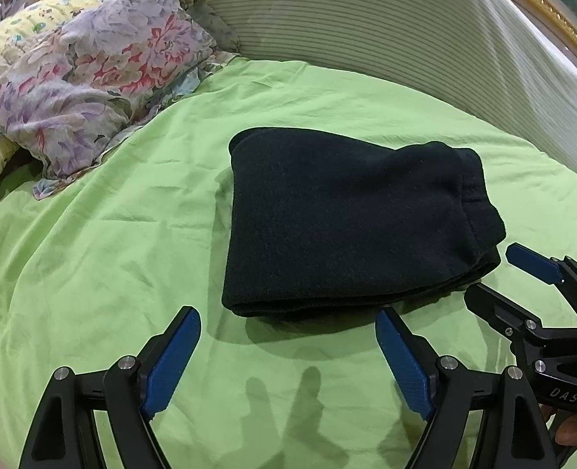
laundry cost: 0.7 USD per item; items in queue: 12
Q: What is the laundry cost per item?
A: 0.7 USD per item
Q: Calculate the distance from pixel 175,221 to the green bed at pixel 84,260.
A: 110mm
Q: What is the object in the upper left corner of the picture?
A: It is a pillow with a floral pattern.
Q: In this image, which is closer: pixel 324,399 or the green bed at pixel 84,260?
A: Pixel 324,399
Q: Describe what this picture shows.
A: A folded black cloth lies on a light green sheet, with a floral pillow at the upper left and black gripper fingers with blue pads in the foreground.
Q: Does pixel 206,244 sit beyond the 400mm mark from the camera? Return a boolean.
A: False
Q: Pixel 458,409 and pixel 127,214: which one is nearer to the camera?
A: Pixel 458,409
